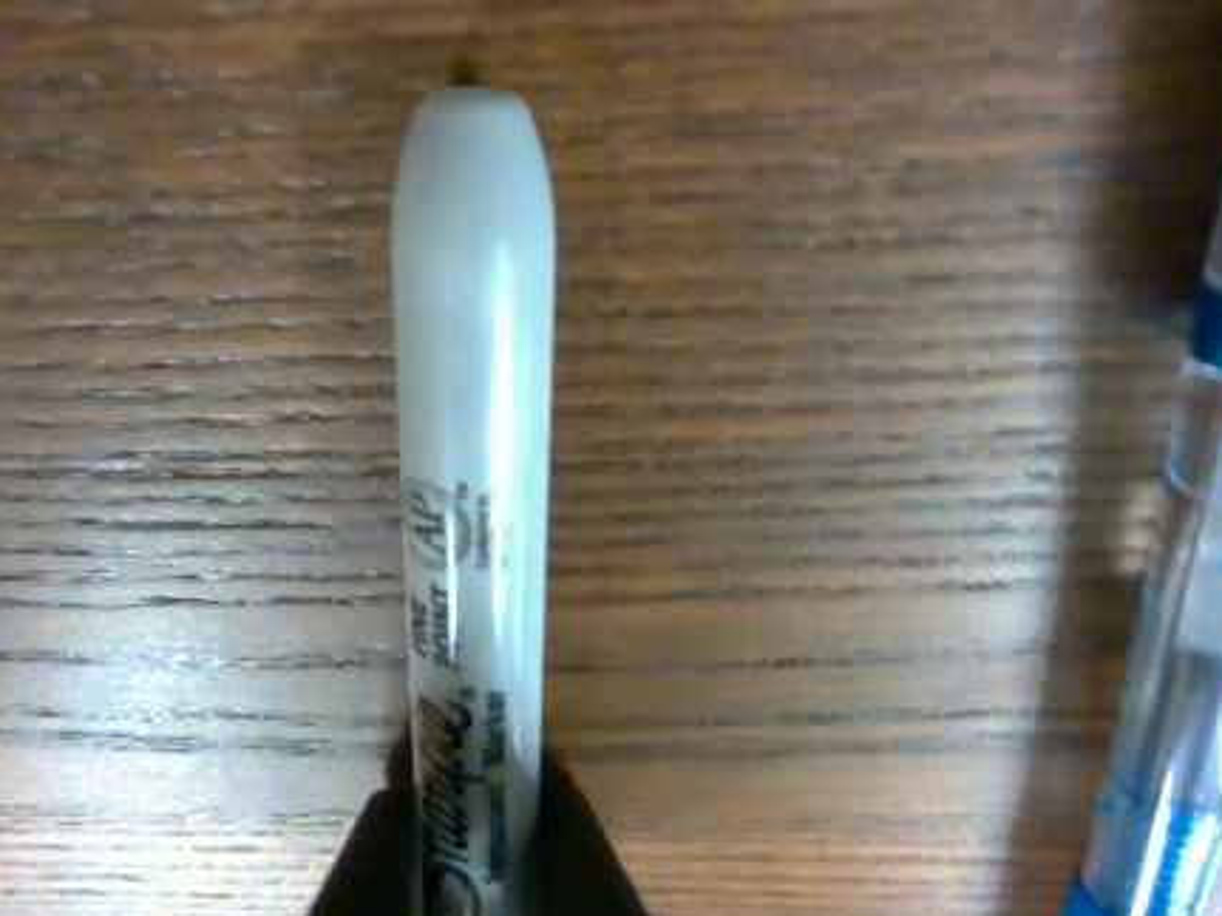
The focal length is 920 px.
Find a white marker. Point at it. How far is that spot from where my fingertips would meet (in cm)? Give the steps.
Where the fingertips would meet: at (483, 839), depth ~ 9.5 cm
White marker: at (474, 199), depth ~ 5.8 cm
Ahead = object depth - fingertip depth = 5.8 - 9.5 = -3.7 cm
Right of the fingertips ~ 0.0 cm
Down from the fingertips ~ -5.3 cm
Straight-line distance = sqrt(ahead**2 + right**2 + down**2) = sqrt((-3.7)**2 + 0.0**2 + (-5.3)**2) = 6.5 cm
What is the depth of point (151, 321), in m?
0.07
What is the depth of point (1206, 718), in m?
0.07
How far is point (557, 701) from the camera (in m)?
0.09
